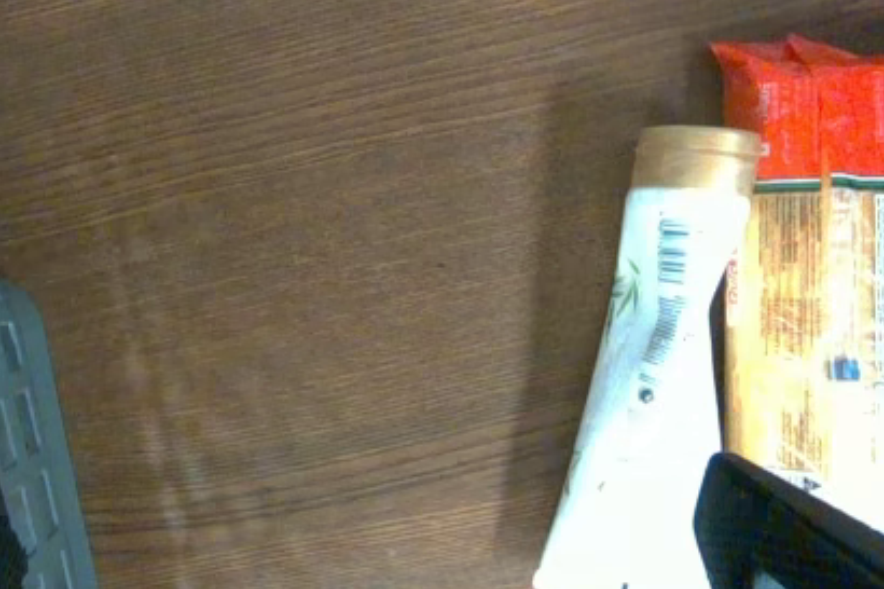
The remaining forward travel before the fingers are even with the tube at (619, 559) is 14.6 centimetres.
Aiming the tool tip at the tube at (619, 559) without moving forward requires 11.7 centimetres right and 18.7 centimetres down.
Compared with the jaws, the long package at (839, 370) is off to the right.
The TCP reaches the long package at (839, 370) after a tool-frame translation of 20.0 centimetres right, 9.8 centimetres down and 16.5 centimetres forward.
